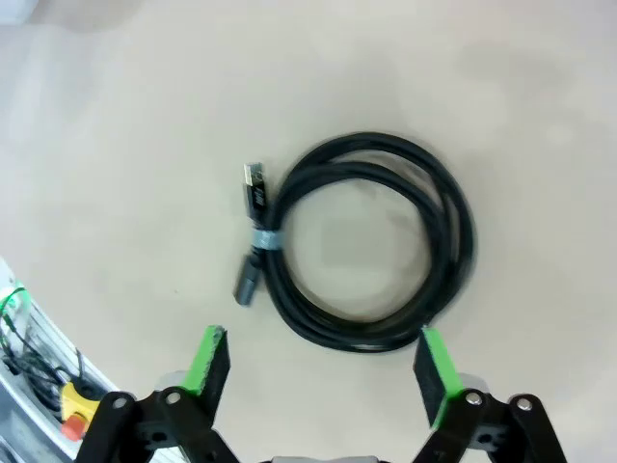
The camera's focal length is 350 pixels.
Identify whichever of the point at x=305, y=246 and the point at x=403, y=85 lies farther from the camera. Answer: My answer is the point at x=305, y=246.
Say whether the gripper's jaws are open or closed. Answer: The gripper's jaws are open.
Depth-wise, the point at x=90, y=398 or the coil near x=460, y=241: which comes first? Answer: The coil near x=460, y=241 is closest.
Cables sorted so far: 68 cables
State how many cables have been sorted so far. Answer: 68 cables
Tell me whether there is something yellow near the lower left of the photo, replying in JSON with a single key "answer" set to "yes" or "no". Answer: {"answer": "yes"}
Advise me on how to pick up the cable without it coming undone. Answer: Grip the bundled loops together near the tie and lift gently, without pulling on either loose end.
Given 100 millimeters, is the point at x=439, y=121 nearer the camera than that? Answer: No.
Of the point at x=223, y=33 and the point at x=161, y=284, which lies nearer to the camera? Answer: The point at x=223, y=33 is the nearer one.
